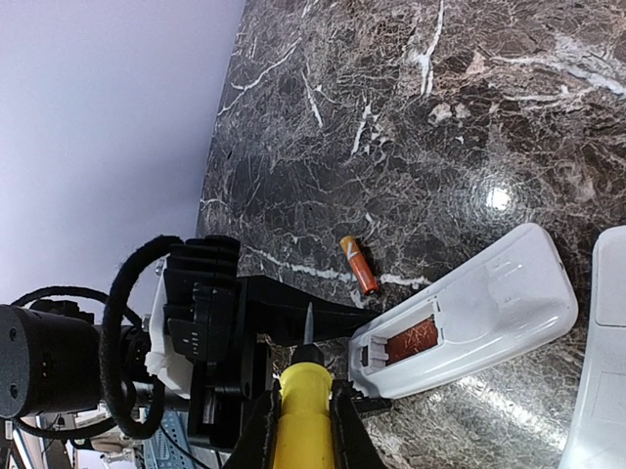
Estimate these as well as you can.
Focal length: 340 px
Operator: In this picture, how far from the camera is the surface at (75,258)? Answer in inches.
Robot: The camera is 21.5 in from the surface at (75,258).
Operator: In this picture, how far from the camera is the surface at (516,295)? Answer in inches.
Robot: The camera is 4.2 in from the surface at (516,295).
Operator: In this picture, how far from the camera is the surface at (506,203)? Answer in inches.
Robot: The camera is 5.4 in from the surface at (506,203).
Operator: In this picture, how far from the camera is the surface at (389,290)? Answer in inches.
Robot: The camera is 7.8 in from the surface at (389,290).
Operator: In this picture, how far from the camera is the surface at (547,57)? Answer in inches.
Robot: The camera is 4.5 in from the surface at (547,57).
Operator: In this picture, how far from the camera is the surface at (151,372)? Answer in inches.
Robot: The camera is 4.7 in from the surface at (151,372).
